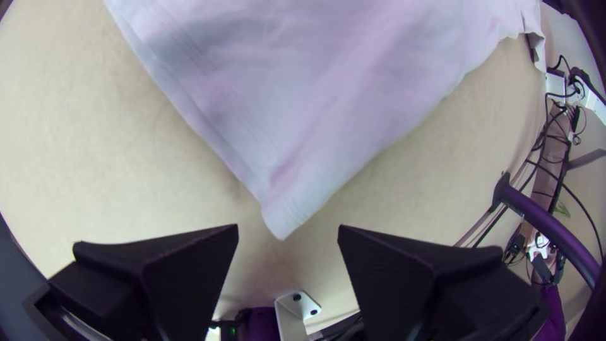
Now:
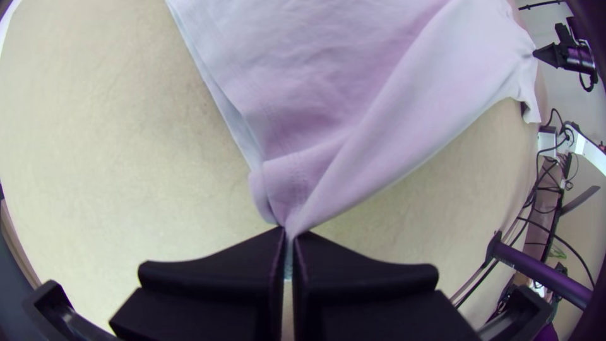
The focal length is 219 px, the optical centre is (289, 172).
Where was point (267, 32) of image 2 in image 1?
out of view
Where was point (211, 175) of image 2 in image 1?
[131, 114]
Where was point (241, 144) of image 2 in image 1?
[155, 72]
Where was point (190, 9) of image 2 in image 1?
out of view
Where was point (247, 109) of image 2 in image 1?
[155, 33]
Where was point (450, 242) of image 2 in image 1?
[450, 179]
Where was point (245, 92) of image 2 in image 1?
[154, 17]
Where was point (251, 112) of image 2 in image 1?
[160, 34]
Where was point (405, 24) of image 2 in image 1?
out of view
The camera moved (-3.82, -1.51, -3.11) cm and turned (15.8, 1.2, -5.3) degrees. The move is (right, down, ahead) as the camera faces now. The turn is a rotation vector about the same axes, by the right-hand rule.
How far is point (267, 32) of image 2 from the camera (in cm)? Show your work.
In image 1: out of view, so can't triangulate
Estimated depth ≈ 11.9 cm
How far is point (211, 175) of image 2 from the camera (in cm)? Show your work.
In image 1: (131, 114)
Lens distortion: too large to triangulate
Estimated depth ≈ 12.9 cm
